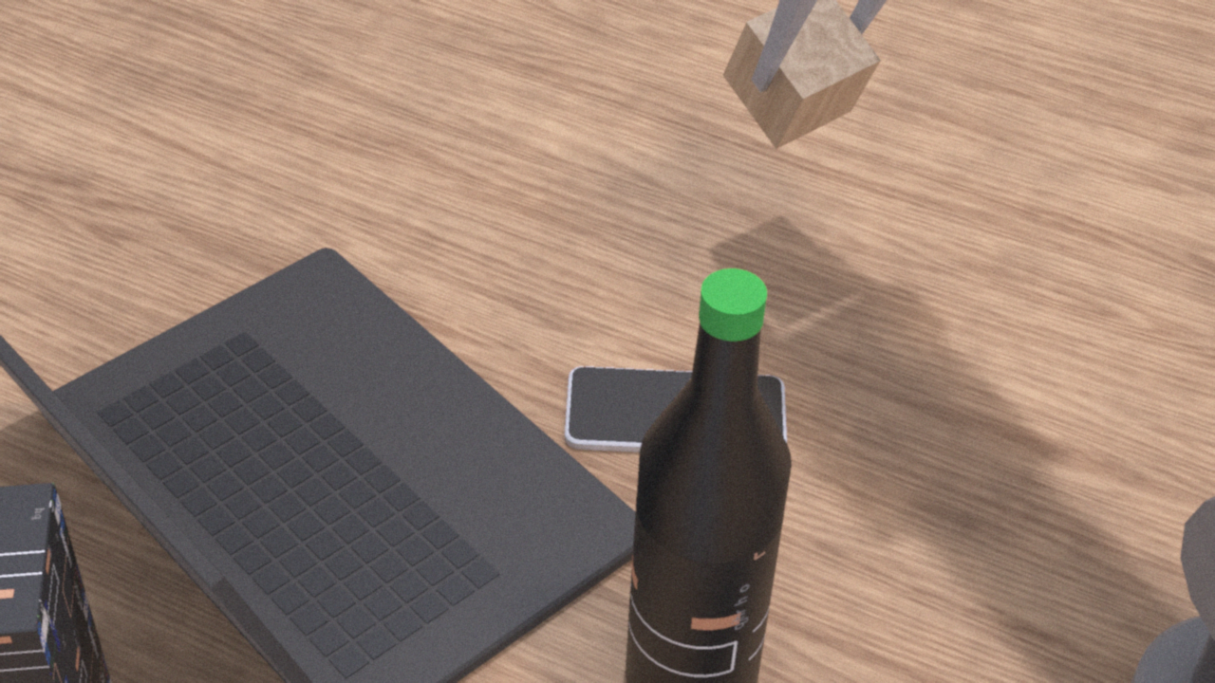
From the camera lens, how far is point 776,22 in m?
1.090

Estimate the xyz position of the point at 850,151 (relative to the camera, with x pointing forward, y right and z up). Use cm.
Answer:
(137.2, 18.3, 14.3)

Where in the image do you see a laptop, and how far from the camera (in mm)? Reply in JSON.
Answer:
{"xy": [340, 480], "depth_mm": 1113}

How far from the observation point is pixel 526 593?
1.059 m

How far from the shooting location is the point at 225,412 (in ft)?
3.773

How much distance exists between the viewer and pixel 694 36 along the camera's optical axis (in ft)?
4.820

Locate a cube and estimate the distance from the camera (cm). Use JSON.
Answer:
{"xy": [804, 73], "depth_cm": 113.5}

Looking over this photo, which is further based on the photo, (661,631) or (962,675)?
(962,675)

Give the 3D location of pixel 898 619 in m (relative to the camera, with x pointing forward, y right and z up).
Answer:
(1.069, 0.171, -0.164)

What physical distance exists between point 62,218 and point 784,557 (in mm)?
573

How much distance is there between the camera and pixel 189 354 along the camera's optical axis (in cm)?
118.6

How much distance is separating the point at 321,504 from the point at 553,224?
305 mm

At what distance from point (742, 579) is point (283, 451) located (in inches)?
13.56

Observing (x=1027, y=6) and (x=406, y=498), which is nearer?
(x=406, y=498)

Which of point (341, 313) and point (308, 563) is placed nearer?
point (308, 563)

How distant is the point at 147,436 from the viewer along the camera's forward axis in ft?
3.719

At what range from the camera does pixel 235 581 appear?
105.8 centimetres

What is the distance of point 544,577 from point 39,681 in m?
0.316

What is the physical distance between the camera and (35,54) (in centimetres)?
142.5
